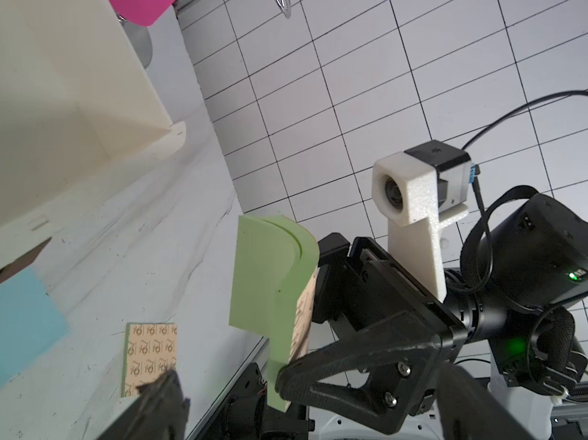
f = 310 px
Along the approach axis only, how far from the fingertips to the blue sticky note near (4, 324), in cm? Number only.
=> 14.8
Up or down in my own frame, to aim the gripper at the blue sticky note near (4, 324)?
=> down
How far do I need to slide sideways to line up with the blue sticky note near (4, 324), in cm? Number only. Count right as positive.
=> -27.7
